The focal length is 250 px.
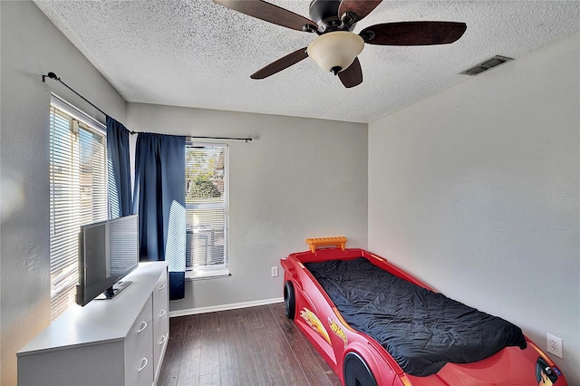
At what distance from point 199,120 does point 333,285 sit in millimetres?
2375

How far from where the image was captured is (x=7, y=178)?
1.15 meters

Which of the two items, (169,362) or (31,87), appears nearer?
(31,87)

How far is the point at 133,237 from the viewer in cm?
212

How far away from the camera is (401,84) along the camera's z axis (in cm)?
234

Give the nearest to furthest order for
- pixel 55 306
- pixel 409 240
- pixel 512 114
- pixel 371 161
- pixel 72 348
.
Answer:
pixel 72 348, pixel 55 306, pixel 512 114, pixel 409 240, pixel 371 161

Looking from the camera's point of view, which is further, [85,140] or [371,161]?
[371,161]

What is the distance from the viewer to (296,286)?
2.70m

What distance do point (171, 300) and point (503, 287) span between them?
3173 mm

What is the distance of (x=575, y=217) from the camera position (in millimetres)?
1582

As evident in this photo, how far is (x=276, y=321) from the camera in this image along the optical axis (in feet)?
9.20

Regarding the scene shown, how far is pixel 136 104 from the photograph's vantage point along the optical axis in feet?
9.12

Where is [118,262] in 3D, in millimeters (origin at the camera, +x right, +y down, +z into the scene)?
(-1220, 492, 1792)

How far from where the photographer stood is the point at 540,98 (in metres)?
1.74

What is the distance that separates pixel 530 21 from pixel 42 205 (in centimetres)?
293

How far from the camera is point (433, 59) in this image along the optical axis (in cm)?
189

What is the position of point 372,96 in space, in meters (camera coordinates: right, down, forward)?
(0.86, -1.00, 2.62)

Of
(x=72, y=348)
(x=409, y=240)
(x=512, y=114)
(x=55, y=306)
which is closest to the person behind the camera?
(x=72, y=348)

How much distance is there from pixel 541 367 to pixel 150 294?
253 cm

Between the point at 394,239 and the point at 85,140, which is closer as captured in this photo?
the point at 85,140

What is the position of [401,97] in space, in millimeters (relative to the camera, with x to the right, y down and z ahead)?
(1165, -1003, 2646)

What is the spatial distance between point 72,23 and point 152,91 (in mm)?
999

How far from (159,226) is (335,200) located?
2.20 m
